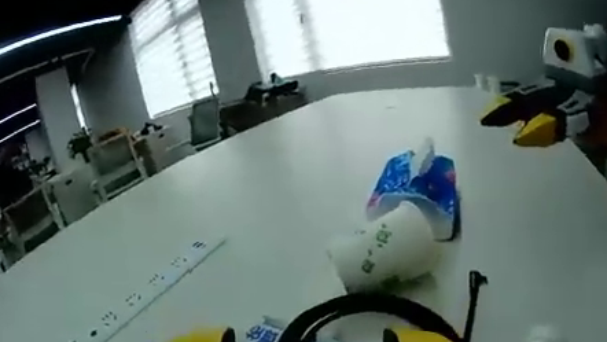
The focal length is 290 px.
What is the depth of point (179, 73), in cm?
311.5
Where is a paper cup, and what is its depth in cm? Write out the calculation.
Position in the image: (396, 249)
Opposite edges: (369, 223), (399, 279)
Size in the image = √((399 − 369)² + (279 − 223)²) = 64 px
True size ≈ 5.4 cm
Depth = focal length × true size / size in the image = 290 × 5.4 / 64 = 24.5 cm
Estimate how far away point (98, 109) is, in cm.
416.5
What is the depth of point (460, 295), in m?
0.224
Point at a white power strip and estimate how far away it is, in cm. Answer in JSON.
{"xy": [124, 311], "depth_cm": 27.8}
